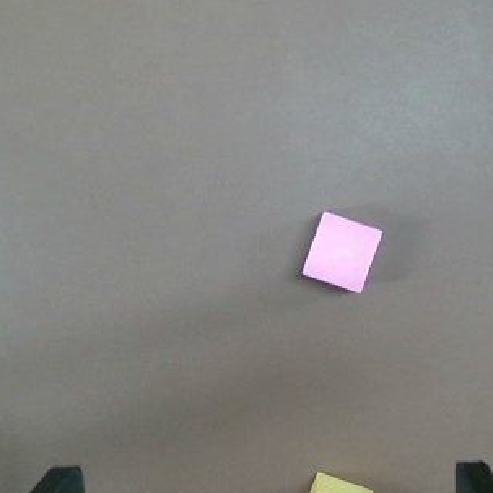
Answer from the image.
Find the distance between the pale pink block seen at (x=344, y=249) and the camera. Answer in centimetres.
roughly 59.2 centimeters
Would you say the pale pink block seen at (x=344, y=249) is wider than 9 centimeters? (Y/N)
N
